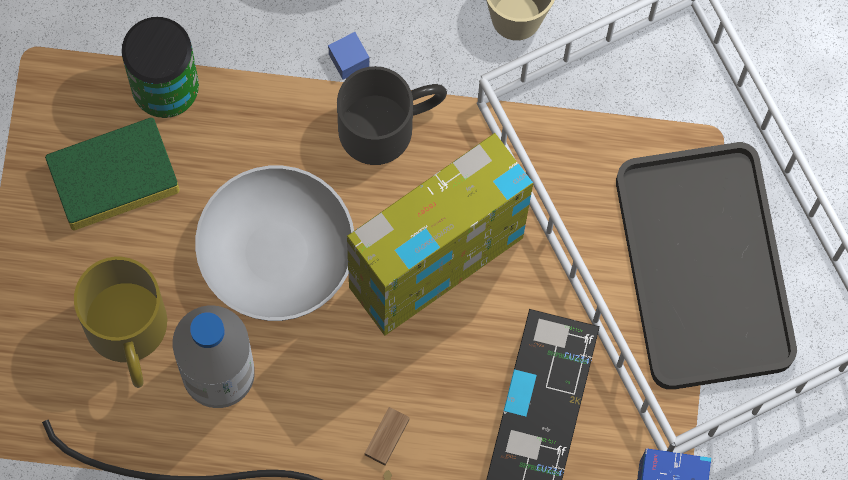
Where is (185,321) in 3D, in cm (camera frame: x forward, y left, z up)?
(276.6, 21.7, -7.4)

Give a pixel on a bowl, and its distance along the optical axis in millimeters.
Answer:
(274, 243), 2932 millimeters

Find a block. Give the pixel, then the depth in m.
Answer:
(348, 55), 2.953 m

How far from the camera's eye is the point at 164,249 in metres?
2.933

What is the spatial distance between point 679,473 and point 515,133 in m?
0.357

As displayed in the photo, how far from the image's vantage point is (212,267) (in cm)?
290.8

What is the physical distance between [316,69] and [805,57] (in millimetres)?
481

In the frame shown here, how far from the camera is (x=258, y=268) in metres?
2.926

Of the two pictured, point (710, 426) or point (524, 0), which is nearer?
point (710, 426)

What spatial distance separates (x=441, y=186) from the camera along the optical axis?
2.739 m

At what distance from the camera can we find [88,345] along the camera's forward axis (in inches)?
114.53

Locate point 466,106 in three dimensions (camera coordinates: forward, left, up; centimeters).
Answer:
(297.2, -4.2, 13.1)

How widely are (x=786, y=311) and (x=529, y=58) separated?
345 millimetres

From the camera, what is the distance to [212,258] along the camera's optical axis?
2.912m

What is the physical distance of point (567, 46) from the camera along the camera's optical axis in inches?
115.25

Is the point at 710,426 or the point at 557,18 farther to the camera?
the point at 557,18

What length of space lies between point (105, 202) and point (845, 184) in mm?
717

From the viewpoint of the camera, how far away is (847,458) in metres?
2.893
